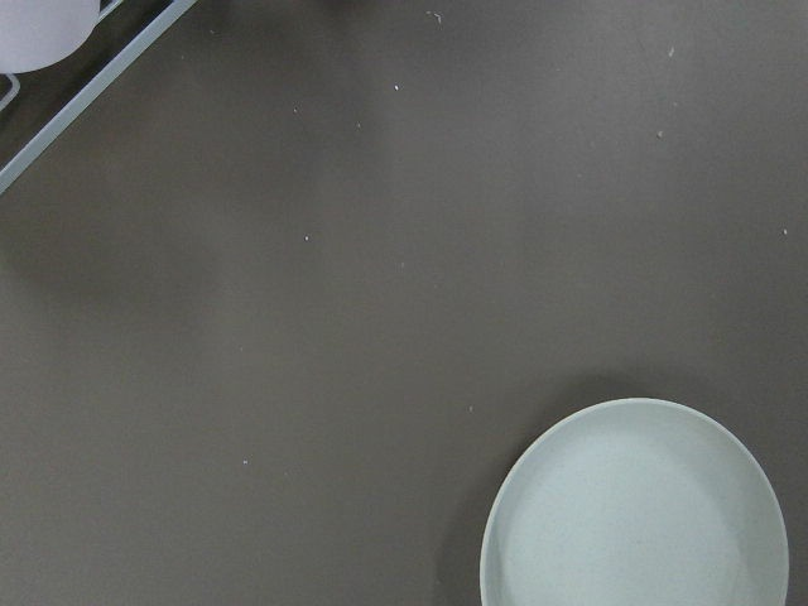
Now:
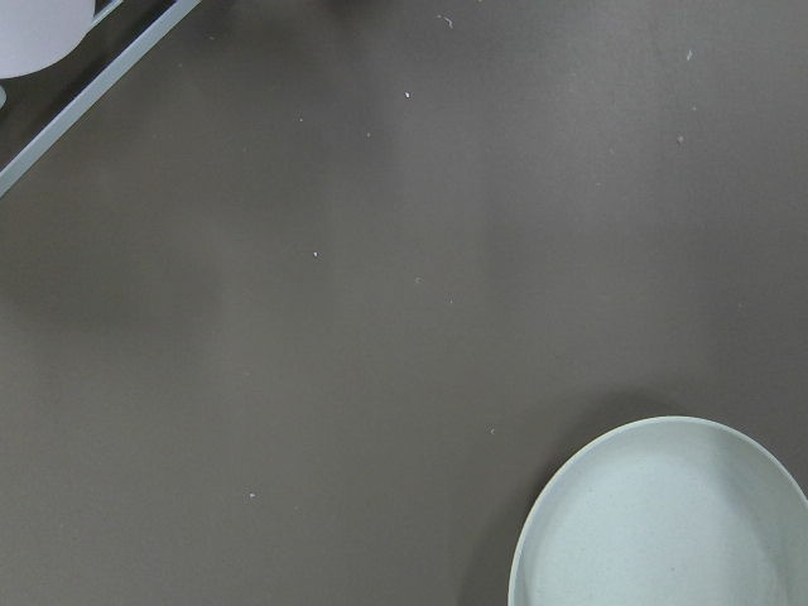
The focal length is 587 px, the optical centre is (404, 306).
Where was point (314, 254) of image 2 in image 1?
[305, 239]
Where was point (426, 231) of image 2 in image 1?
[411, 219]
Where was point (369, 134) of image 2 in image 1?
[359, 125]
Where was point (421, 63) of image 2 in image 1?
[410, 58]
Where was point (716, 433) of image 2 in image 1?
[684, 416]
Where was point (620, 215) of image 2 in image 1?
[599, 206]
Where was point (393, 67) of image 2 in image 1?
[383, 61]
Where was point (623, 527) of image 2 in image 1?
[592, 501]
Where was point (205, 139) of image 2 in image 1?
[203, 128]
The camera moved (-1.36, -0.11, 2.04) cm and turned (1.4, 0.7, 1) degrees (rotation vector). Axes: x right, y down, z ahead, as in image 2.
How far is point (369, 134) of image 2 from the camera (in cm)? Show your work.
Match in image 1: (359, 125)
Lens distortion: small
With the camera's turn undone = (359, 125) rotated by (-1.4, -0.7, -1) degrees = (349, 141)
Parallax in x = 349 - 369 = -20 px
Pixels from centre = 349 - 404 = -55 px
Depth = (focal length * move right - pixels from centre * move ahead) / parallax = (587 * (-1.36) - (-55) * 2.04) / (-20) = (-798.32 - (-112.2)) / (-20) = -686.12 / (-20) = 34.3 cm
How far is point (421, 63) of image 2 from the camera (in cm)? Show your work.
Match in image 1: (410, 58)
Lens distortion: small
With the camera's turn undone = (410, 58) rotated by (-1.4, -0.7, -1) degrees = (399, 75)
Parallax in x = 399 - 421 = -22 px
Pixels from centre = 399 - 404 = -5 px
Depth = (focal length * move right - pixels from centre * move ahead) / parallax = (587 * (-1.36) - (-5) * 2.04) / (-22) = (-798.32 - (-10.2)) / (-22) = -788.12 / (-22) = 35.8 cm
